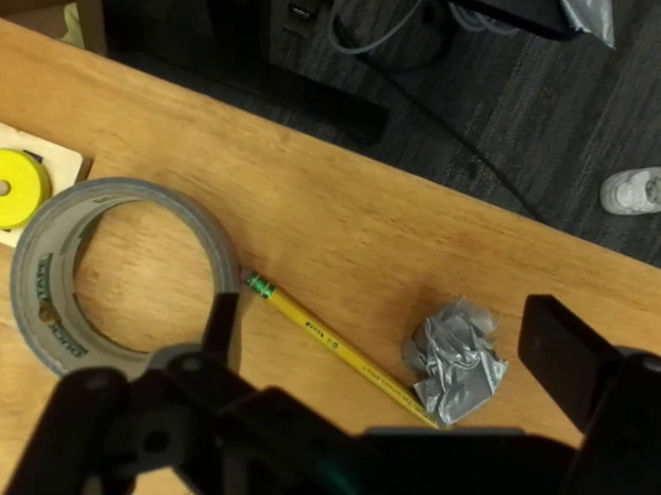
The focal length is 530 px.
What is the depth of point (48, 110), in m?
0.261
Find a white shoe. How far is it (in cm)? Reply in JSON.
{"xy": [656, 189], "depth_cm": 109.3}
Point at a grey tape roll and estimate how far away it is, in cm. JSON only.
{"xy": [69, 345], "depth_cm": 22.9}
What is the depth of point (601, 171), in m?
1.166
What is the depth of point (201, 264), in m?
0.264
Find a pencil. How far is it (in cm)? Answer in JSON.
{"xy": [270, 293], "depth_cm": 25.8}
